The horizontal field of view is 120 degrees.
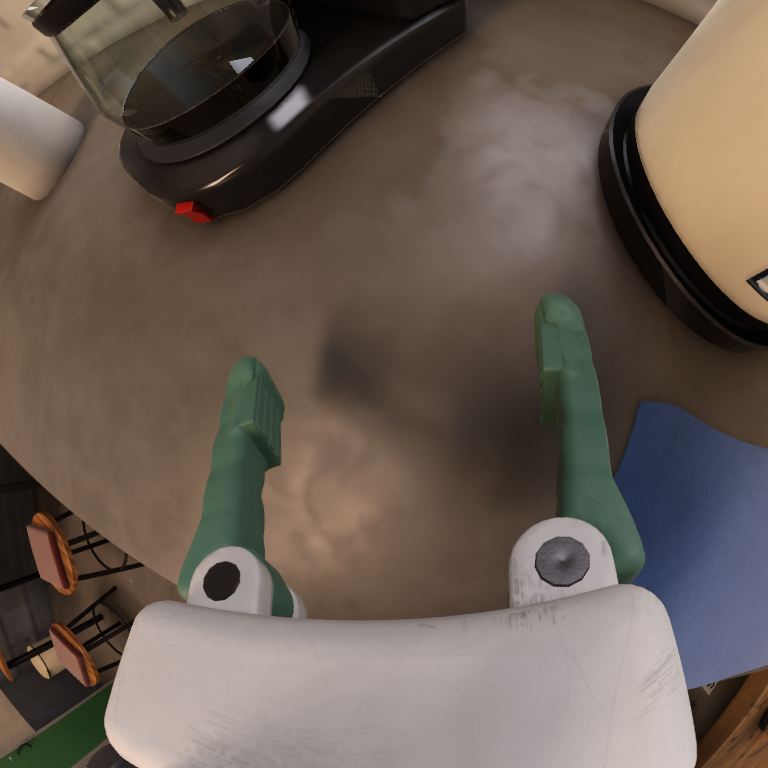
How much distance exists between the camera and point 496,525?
164 millimetres

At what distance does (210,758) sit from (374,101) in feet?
0.903

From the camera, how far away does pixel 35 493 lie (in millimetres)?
1433

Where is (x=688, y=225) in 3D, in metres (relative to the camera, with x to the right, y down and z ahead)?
(0.136, -0.071, 0.112)

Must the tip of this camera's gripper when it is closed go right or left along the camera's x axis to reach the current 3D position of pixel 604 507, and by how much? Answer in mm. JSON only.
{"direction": "right", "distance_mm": 35}

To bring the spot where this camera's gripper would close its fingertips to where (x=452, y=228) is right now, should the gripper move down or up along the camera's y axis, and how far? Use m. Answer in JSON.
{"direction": "up", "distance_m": 0.069}

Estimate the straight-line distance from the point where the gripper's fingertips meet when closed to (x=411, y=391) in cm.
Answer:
4.2

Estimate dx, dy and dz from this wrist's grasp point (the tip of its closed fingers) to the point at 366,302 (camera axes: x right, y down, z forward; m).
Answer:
(-0.014, -0.030, 0.044)

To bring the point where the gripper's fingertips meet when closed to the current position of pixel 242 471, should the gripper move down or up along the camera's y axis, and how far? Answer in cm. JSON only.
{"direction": "down", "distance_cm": 3.5}

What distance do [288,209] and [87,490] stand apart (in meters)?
0.262

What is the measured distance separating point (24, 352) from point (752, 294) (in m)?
0.553

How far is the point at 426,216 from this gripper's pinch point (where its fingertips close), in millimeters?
88

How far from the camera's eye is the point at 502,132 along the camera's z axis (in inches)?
6.67

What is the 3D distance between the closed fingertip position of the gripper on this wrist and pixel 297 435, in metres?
0.079

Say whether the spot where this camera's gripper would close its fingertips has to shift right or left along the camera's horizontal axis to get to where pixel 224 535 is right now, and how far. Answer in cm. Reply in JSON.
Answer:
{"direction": "left", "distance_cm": 4.3}

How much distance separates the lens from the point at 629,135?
0.133m

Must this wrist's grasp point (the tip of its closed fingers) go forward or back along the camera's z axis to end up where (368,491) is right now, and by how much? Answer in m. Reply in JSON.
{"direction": "forward", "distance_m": 0.041}

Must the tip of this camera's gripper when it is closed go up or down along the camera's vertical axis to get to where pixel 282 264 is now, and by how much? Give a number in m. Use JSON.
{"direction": "up", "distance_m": 0.055}

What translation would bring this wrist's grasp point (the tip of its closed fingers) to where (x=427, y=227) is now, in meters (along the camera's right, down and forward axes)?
(0.017, -0.070, 0.040)

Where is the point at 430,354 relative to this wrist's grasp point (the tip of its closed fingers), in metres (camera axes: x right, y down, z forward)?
(0.017, -0.004, 0.038)
